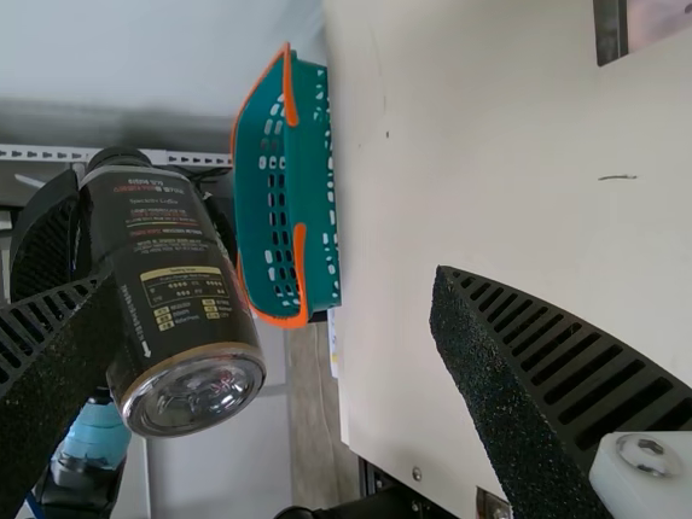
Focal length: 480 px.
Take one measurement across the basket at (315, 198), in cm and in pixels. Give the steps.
Physical size: about 38.2 cm
Edge pixels: (275, 56), (292, 326)
Size in pixels = sqrt((292 - 275)^2 + (326 - 56)^2) = 271 px
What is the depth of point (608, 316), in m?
0.298
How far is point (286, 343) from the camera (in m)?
3.032
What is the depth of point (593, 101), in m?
0.295
